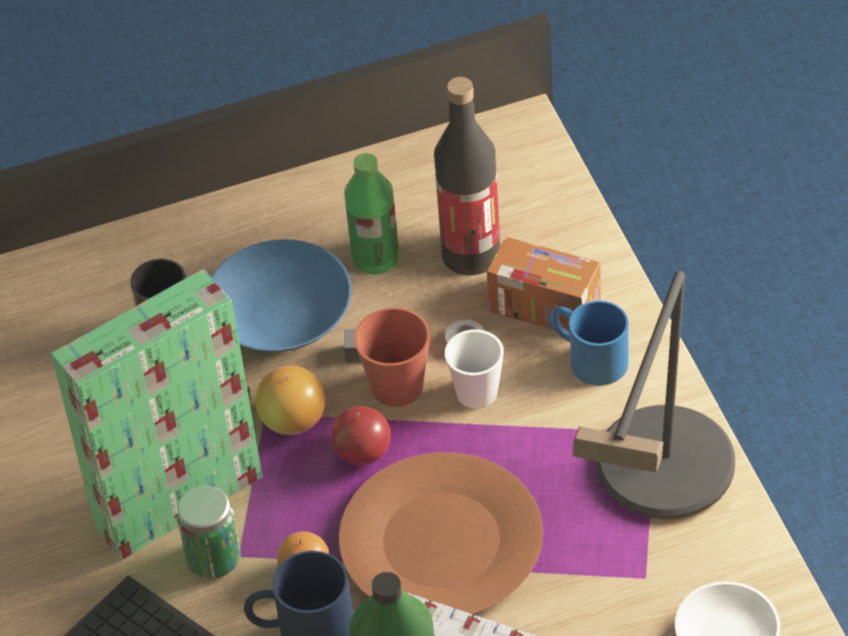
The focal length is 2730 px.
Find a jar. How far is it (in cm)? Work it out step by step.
Pixel: (208, 532)
Endpoints: (181, 537), (235, 526)
Span in pixels = √((235 - 181)² + (537 - 526)²) = 55 px
Actual span ≈ 6.2 cm
Distance from the camera = focal length × actual span / span in pixels = 2730 × 6.2 / 55 = 307.7 cm
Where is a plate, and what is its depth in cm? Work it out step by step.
Pixel: (443, 530)
Endpoints: (344, 512), (541, 546)
Span in pixels = √((541 - 344)² + (546 - 512)²) = 200 px
Actual span ≈ 23.7 cm
Distance from the camera = focal length × actual span / span in pixels = 2730 × 23.7 / 200 = 323.5 cm
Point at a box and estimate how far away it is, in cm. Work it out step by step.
Pixel: (158, 410)
Endpoints: (73, 437), (247, 393)
Span in pixels = √((247 - 73)² + (437 - 393)²) = 179 px
Actual span ≈ 21.0 cm
Distance from the camera = focal length × actual span / span in pixels = 2730 × 21.0 / 179 = 320.3 cm
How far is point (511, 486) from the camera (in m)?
3.229
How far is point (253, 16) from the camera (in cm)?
512.5
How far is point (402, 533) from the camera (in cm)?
320.6
